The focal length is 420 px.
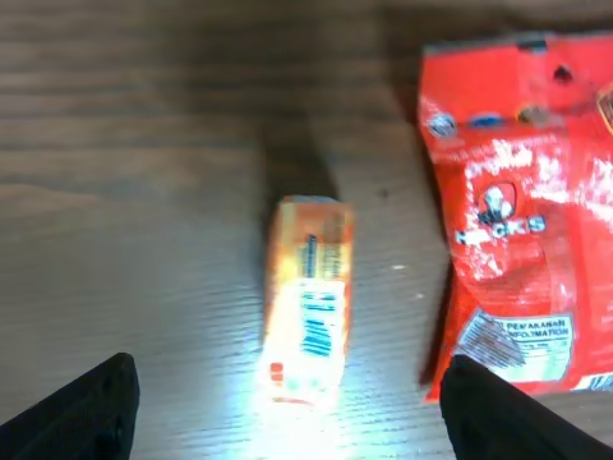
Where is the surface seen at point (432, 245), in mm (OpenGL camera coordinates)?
(58, -7, -197)

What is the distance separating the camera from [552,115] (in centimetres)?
15.6

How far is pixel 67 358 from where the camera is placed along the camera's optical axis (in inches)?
7.42

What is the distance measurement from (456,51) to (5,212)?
199 mm

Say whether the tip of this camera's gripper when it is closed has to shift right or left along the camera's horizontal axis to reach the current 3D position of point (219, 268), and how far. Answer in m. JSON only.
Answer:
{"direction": "left", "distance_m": 0.035}

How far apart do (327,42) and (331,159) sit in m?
0.050

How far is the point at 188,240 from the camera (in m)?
0.187

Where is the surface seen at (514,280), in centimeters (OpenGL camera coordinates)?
(8.1, -2.0, -16.7)

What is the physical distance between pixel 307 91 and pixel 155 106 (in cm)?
6.7

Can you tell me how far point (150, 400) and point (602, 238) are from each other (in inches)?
8.10

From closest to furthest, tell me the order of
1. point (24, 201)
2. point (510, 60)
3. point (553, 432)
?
point (553, 432)
point (510, 60)
point (24, 201)

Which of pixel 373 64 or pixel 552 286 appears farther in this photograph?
pixel 373 64

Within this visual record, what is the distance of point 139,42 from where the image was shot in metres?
0.175

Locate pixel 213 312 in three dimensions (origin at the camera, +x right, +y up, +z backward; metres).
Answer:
(-0.043, -0.038, -0.192)

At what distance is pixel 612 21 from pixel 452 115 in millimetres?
104

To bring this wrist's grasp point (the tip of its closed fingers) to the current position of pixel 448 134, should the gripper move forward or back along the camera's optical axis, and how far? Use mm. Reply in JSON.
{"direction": "forward", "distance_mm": 62}

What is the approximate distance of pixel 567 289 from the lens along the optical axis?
0.164m

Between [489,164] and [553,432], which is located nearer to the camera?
[553,432]

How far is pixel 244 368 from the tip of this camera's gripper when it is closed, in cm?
10.9

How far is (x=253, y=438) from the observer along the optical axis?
201 mm

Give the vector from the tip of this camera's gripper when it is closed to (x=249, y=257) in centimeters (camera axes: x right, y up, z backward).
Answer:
(-2.1, 2.1, -9.5)

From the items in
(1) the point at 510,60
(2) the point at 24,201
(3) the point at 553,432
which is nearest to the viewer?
(3) the point at 553,432

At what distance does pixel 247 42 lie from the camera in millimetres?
179

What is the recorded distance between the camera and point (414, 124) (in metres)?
0.189

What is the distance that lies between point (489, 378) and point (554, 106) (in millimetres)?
119

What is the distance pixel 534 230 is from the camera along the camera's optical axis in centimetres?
16.4
